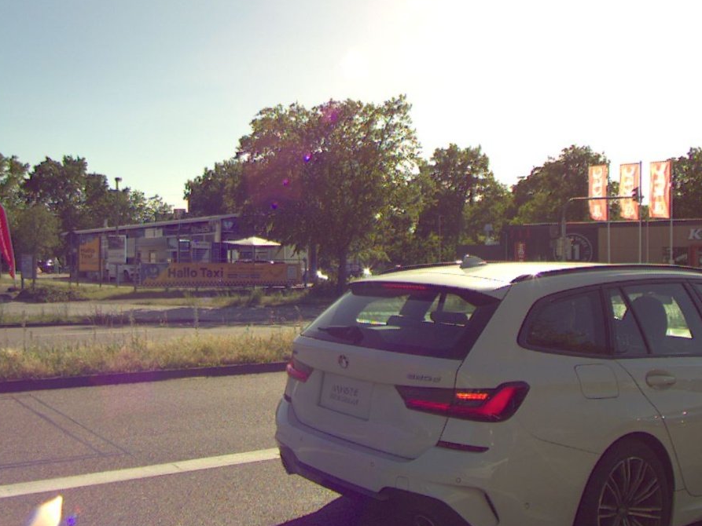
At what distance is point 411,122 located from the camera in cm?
3334

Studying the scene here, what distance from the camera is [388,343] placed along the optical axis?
377 centimetres

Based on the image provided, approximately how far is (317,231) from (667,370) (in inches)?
1044

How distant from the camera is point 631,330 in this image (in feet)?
13.9

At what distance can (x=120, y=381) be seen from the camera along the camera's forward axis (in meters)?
8.68

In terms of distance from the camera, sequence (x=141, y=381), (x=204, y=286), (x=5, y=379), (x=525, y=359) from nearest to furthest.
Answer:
(x=525, y=359) → (x=5, y=379) → (x=141, y=381) → (x=204, y=286)

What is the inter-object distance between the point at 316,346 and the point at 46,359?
5.64 meters

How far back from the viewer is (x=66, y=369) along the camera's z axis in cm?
846

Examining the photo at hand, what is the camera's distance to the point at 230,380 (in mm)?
8940

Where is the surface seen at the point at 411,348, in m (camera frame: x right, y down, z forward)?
(0.26, 0.37, 3.57)

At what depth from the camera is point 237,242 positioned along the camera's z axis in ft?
147

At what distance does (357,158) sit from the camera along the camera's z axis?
35804mm

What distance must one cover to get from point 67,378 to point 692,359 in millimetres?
6378

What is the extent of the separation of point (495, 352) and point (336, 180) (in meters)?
30.2

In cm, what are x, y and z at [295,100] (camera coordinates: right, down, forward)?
(-247, -685, 3385)

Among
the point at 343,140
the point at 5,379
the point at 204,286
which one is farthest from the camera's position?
the point at 204,286

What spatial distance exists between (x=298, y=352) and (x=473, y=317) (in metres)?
0.98

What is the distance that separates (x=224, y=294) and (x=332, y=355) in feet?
89.9

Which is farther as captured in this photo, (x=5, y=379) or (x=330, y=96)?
(x=330, y=96)

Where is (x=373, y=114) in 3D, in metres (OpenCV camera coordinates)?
(0.84, -5.98, 32.63)

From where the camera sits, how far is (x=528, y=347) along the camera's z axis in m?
3.70

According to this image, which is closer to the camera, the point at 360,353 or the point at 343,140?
the point at 360,353

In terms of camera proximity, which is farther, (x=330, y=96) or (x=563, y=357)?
(x=330, y=96)
